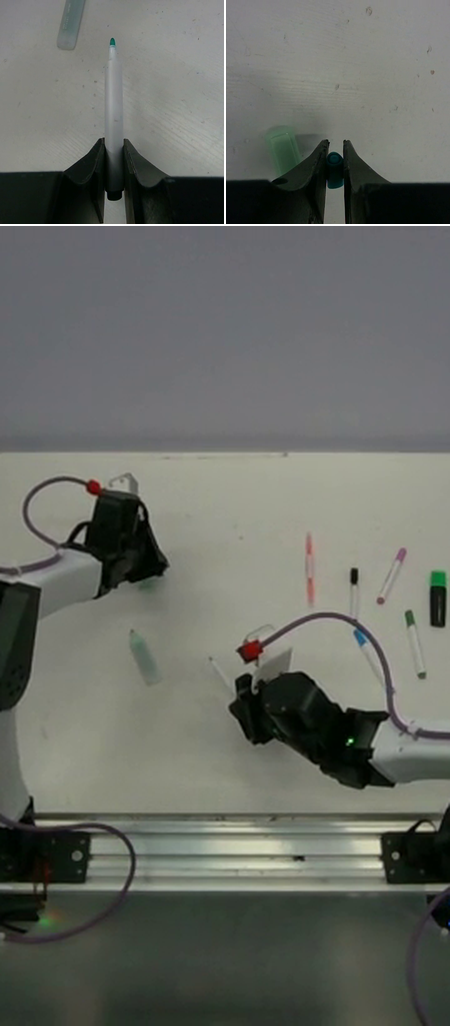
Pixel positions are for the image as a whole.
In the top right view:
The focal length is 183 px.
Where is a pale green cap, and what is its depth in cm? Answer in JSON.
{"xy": [283, 150], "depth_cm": 14.7}
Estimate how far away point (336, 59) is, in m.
0.171
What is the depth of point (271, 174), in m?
0.157
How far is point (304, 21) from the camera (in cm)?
15.6
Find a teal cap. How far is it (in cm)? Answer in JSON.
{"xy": [334, 164], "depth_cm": 12.6}
